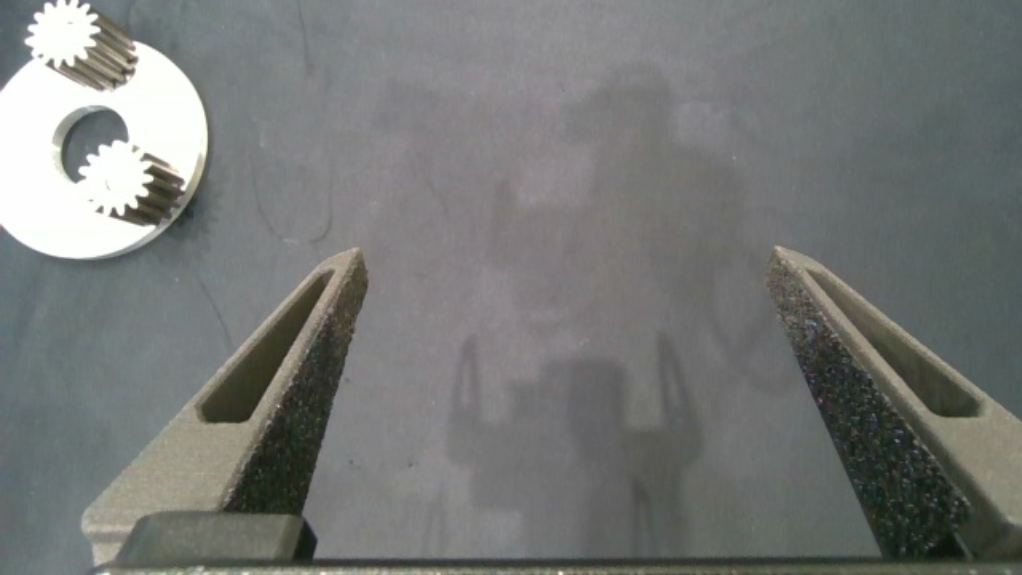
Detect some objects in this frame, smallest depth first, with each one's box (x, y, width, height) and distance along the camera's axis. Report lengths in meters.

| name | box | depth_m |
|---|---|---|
| small metal gear | [78, 141, 106, 84] | 0.277 |
| small metal gear | [26, 0, 111, 91] | 0.292 |
| silver metal ring | [0, 42, 208, 217] | 0.314 |

